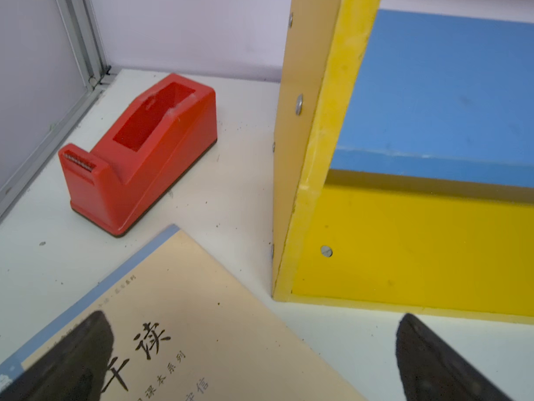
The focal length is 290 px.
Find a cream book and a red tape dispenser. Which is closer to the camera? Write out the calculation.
Cream book: pixel (206, 353), depth ≈ 19.8 cm
Red tape dispenser: pixel (162, 134), depth ≈ 25.7 cm
Compare the depths: 19.8 < 25.7
Answer: cream book
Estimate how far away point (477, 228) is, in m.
0.273
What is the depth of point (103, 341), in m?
0.090
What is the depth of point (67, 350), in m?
0.075
